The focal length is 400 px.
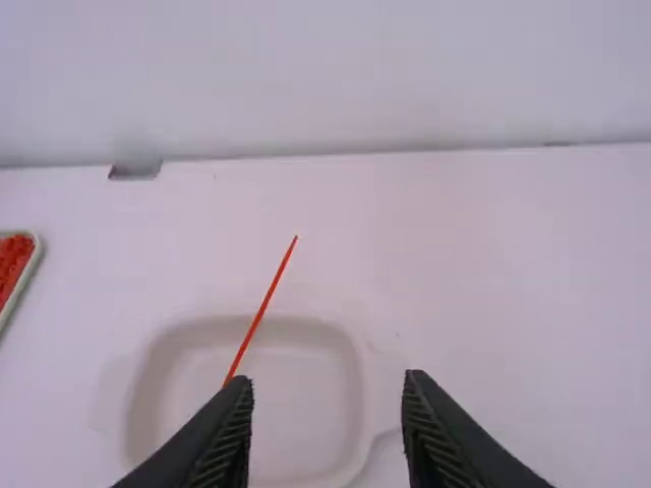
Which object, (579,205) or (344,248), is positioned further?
(579,205)

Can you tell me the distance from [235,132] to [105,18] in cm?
18.1

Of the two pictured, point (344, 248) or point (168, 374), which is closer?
point (168, 374)

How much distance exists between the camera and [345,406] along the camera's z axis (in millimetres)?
331

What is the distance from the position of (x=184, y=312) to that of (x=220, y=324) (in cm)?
6.2

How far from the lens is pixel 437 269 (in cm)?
42.2

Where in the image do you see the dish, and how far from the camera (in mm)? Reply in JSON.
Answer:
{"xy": [337, 408], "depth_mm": 332}

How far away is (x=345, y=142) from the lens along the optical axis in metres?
0.542

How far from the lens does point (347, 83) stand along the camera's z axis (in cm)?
47.7

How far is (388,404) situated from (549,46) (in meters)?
0.429

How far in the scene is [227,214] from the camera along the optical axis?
47.8 cm

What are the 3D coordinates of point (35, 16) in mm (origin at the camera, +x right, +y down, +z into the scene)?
(-300, -238, 407)

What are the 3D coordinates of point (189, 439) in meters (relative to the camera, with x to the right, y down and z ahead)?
(-0.022, 0.031, 0.064)

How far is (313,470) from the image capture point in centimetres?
30.5

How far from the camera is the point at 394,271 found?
0.422 meters

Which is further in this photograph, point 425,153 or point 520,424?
point 425,153

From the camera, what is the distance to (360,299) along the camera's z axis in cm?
40.3

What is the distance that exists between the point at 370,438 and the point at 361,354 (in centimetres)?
6.4
